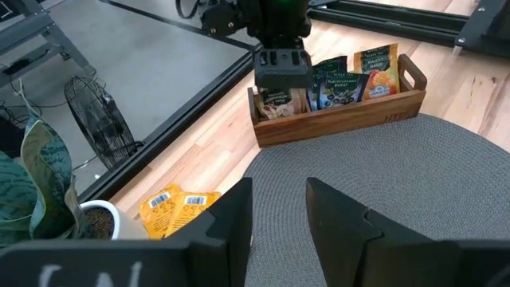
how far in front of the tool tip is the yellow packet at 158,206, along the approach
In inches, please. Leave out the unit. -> 8.6
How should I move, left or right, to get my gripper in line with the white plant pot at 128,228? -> left
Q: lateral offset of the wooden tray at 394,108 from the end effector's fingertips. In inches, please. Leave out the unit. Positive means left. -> -7.3
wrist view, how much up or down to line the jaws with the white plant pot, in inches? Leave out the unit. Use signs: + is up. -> -5.6
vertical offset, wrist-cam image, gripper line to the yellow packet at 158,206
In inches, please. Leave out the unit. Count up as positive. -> -5.9
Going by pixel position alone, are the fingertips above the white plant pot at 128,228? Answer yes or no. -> Yes.
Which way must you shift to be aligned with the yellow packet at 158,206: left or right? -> left
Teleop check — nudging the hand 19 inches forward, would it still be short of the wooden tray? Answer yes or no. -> No.
